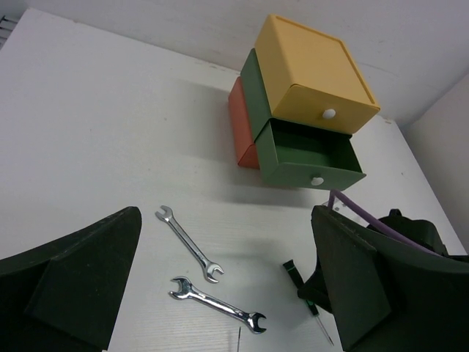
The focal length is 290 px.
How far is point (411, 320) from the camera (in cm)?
6.7
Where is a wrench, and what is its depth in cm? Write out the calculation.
Pixel: (209, 267)
Endpoints: (162, 213), (213, 273)
Size in the image = sqrt((213 - 162)^2 + (273 - 213)^2) = 79 px
True size ≈ 12.3 cm
Distance = focal length * true size / size in the image = 290 * 12.3 / 79 = 45.2 cm
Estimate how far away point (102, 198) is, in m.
0.44
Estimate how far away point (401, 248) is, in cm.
8.7
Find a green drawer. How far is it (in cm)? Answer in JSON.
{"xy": [300, 155], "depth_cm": 56.0}
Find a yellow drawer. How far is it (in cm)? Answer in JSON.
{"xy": [315, 83], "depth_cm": 44.2}
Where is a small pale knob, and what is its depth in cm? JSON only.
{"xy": [330, 113], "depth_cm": 47.7}
